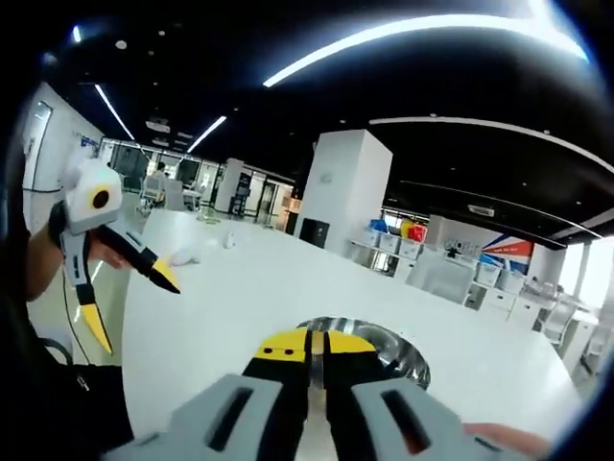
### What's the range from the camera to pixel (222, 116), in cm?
362.7 cm.

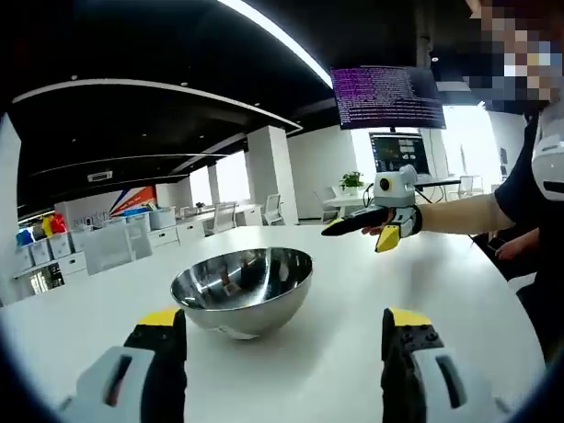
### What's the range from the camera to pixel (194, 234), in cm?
223.1 cm.

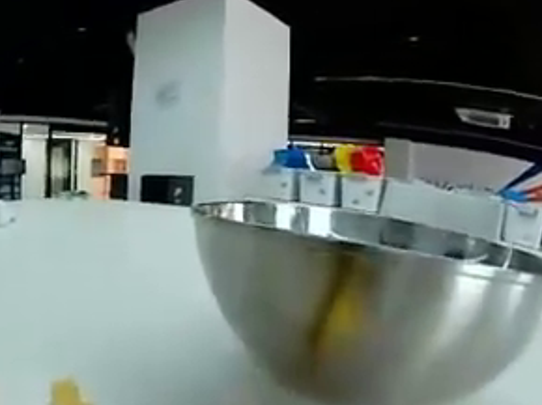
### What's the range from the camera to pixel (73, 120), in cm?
586.8 cm.

